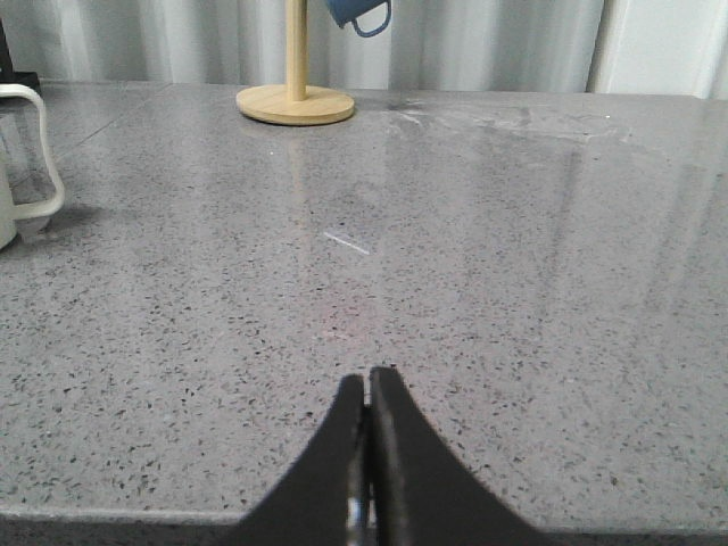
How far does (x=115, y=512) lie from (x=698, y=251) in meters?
0.349

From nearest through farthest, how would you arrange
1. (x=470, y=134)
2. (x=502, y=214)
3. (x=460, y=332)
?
(x=460, y=332) → (x=502, y=214) → (x=470, y=134)

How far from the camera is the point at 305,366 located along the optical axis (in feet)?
0.796

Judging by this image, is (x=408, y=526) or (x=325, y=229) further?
(x=325, y=229)

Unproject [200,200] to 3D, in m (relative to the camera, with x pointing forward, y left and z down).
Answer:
(0.395, 0.113, -0.042)

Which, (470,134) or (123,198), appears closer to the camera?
(123,198)

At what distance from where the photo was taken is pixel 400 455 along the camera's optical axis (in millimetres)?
81

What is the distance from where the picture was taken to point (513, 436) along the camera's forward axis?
8.38 inches

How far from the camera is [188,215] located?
14.71 inches

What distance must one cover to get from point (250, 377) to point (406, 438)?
0.528ft

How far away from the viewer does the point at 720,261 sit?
34.4cm

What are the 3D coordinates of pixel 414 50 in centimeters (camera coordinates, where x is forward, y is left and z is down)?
(76.1, -7.3, -28.3)

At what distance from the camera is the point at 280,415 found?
21.7 cm

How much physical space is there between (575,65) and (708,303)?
55.1 centimetres

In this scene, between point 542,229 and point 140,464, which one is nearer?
point 140,464

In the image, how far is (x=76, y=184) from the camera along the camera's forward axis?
413 mm

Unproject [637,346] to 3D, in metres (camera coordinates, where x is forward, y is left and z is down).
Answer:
(0.264, -0.130, 0.040)

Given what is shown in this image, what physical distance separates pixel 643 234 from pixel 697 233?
1.49 inches

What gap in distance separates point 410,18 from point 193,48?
11.16 inches

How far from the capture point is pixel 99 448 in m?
0.200

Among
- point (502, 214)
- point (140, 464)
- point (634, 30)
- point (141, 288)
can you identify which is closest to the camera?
point (140, 464)

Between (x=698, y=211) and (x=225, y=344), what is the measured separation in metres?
0.353

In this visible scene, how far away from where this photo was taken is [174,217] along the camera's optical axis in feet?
1.212
